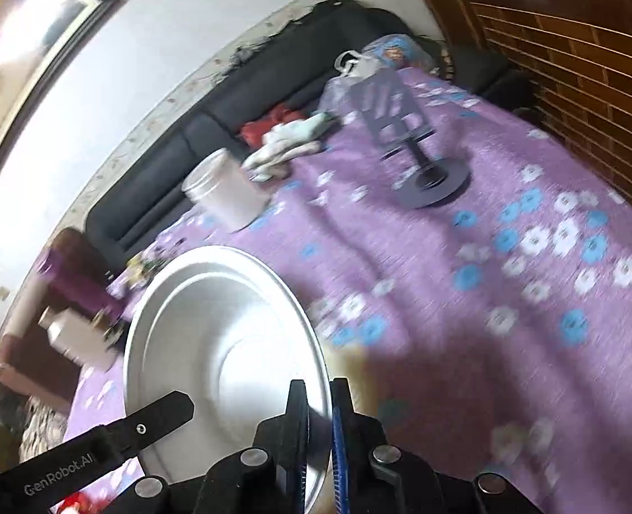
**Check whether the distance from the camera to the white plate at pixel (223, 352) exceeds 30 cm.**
No

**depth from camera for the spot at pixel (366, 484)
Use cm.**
6.6 cm

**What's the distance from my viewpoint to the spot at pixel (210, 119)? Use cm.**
137.8 cm

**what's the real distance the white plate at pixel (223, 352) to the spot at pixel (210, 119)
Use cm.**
143.7 cm

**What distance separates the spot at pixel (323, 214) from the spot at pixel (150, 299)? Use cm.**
28.4 cm

